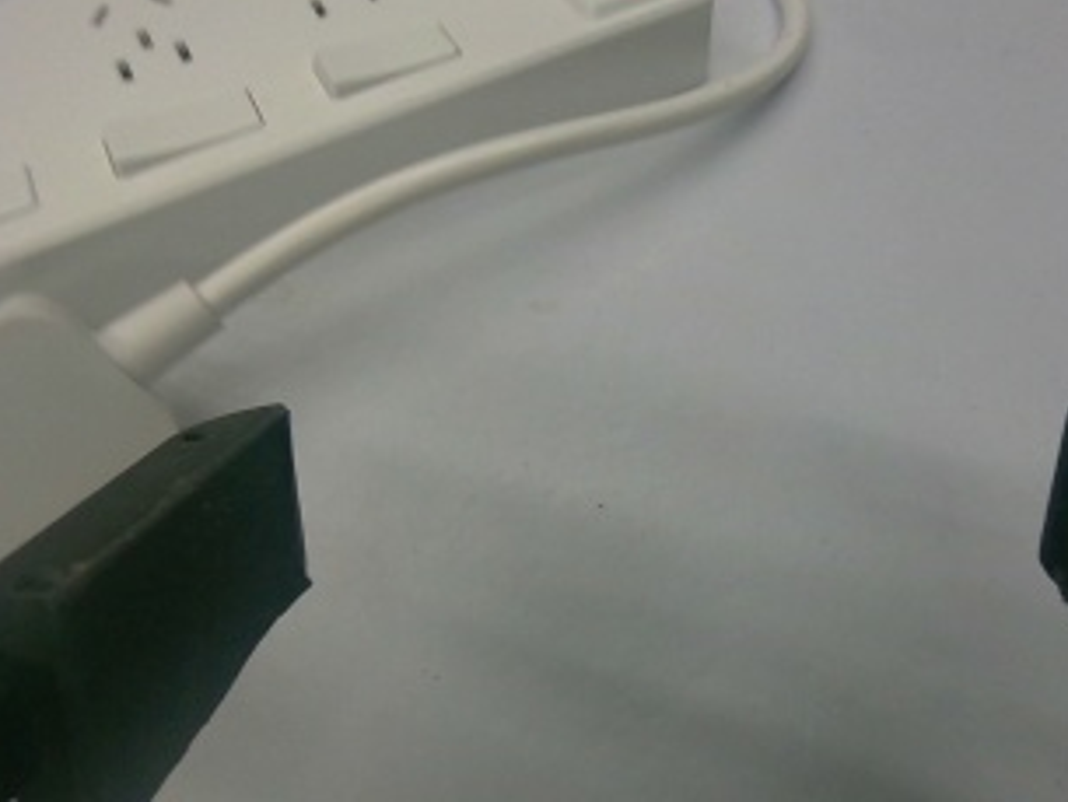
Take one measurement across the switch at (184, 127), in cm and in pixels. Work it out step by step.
Real size ≈ 2.8 cm
Endpoints: (111, 152), (254, 104)
Size in pixels = √((254 - 111)² + (152 - 104)²) = 151 px
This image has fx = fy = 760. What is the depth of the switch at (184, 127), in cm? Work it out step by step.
Depth = focal length × real size / size in pixels = 760 × 2.8 / 151 = 14.1 cm
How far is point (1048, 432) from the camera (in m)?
0.143
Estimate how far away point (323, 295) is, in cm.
16.1
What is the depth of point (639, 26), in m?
0.174
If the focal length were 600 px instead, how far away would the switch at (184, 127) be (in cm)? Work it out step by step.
Depth = focal length × real size / size in pixels = 600 × 2.8 / 151 = 11.1 cm
